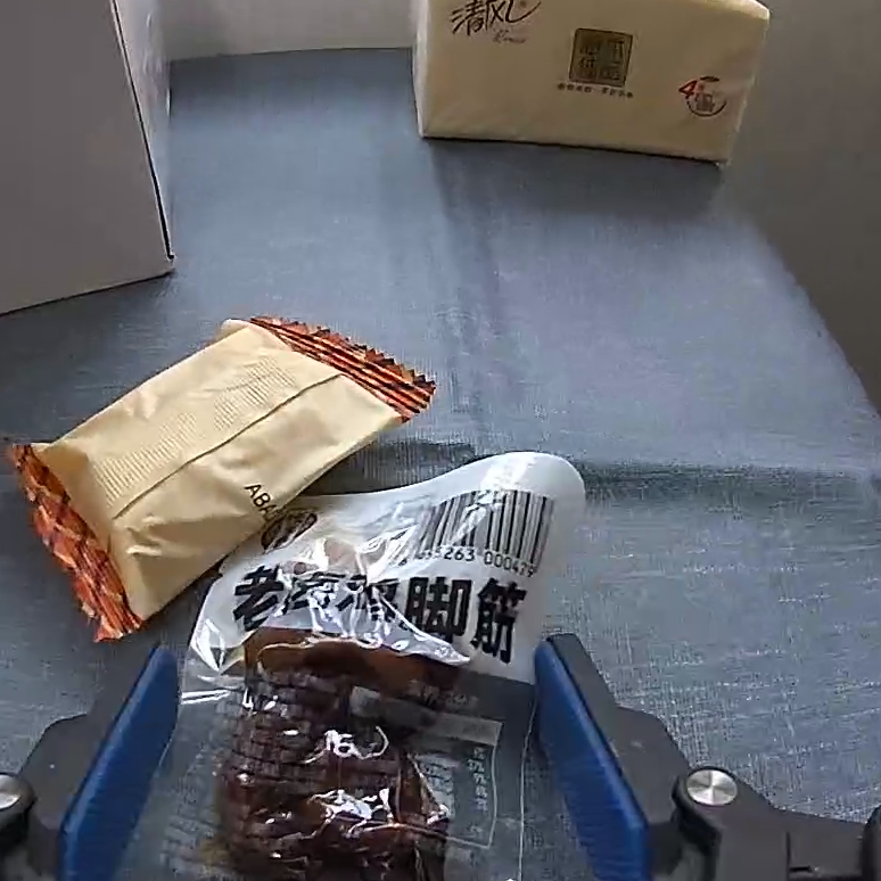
est. length of the beige paper-look snack packet at 154,488: 8.5 cm
the tissue pack at 565,6 camera range: 19.9 cm
the beige paper-look snack packet at 154,488 depth from viewpoint: 13.0 cm
